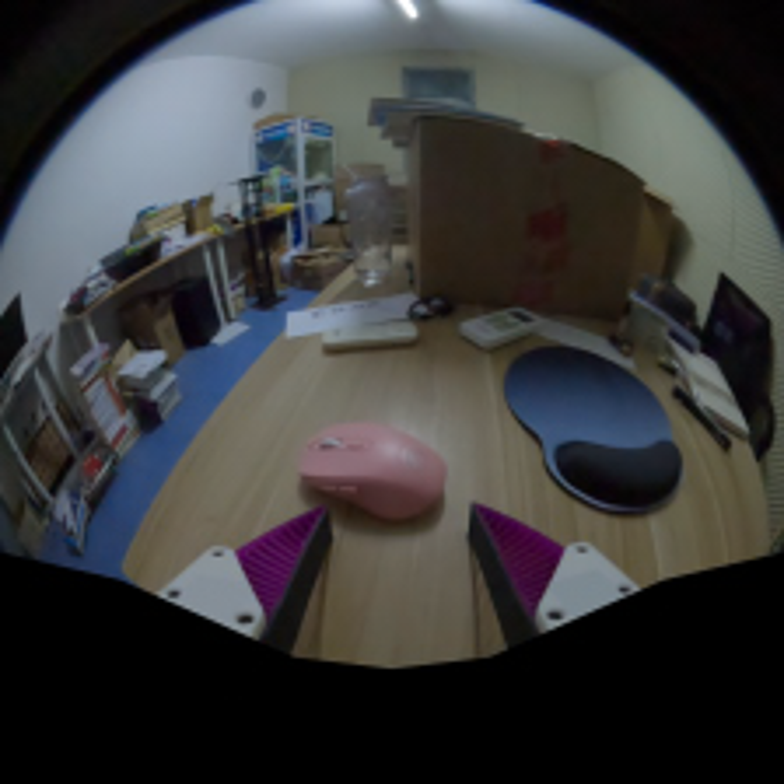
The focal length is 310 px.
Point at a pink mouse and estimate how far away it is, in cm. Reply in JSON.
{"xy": [383, 470], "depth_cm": 19.3}
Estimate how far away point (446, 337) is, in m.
0.394
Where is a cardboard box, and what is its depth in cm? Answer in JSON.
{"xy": [498, 215], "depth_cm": 38.0}
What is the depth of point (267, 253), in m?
2.235
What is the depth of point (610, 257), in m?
0.390
